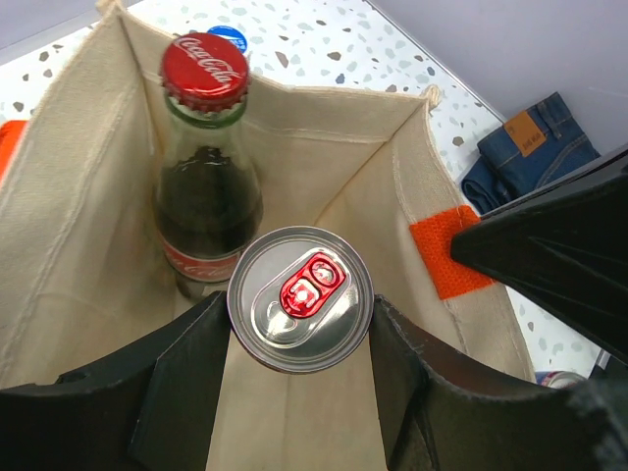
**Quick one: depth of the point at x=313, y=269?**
5.3 in

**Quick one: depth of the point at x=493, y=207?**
18.9 in

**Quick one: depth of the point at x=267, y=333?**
4.9 in

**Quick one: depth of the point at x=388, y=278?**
8.9 in

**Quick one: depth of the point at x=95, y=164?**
6.1 in

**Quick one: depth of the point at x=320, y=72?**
19.7 in

